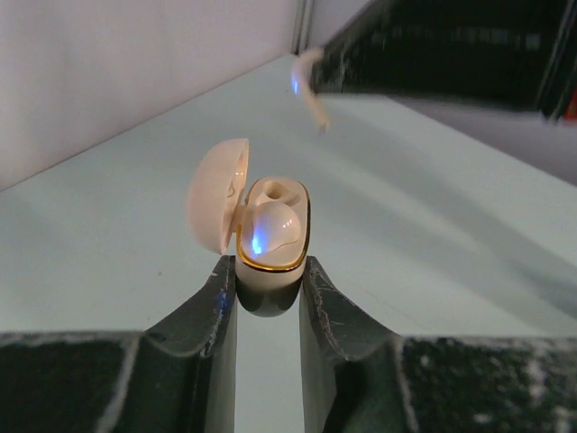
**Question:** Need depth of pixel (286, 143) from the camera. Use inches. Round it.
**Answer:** 25 in.

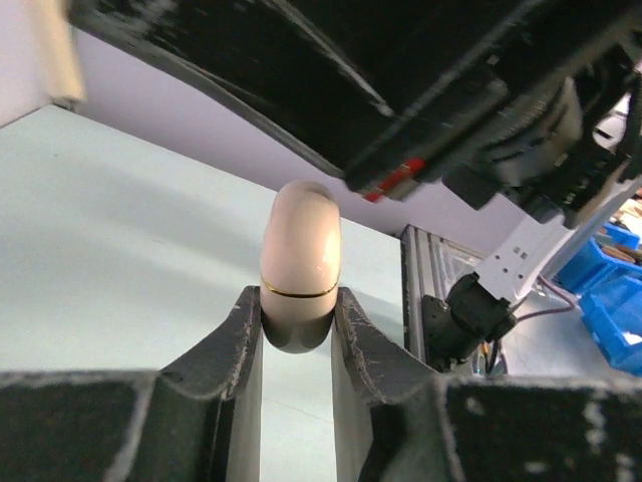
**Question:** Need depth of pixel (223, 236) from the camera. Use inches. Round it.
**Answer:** 26 in.

